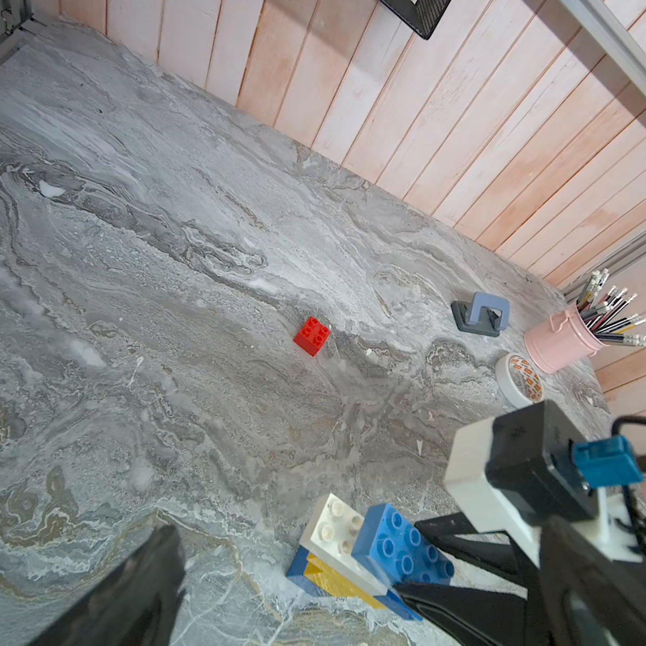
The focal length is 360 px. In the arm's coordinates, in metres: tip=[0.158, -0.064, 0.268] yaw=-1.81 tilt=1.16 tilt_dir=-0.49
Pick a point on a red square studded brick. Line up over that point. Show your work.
Red square studded brick: at (312, 335)
Spot straight below the gripper: (190, 585)
Error right in the picture ≈ 0.072 m
Error up in the picture ≈ 0.232 m
Picture right, in the arm's axes = (cos(yaw), sin(yaw)) = (cos(-1.81), sin(-1.81)) = (-0.237, -0.972)
Picture up, in the arm's axes = (-sin(yaw), cos(yaw)) = (0.972, -0.237)
Move = error right × picture right + error up × picture up = 0.072 × (-0.237, -0.972) + 0.232 × (0.972, -0.237) = (0.208, -0.125) m
Target = tip + move = (0.158, -0.064) + (0.208, -0.125) = (0.366, -0.189) m
Distance to move = √(0.208² + (-0.125)²) = 0.243 m
Lined up before moving (within 0.02 m)? 0.243 ≥ 0.02, so no
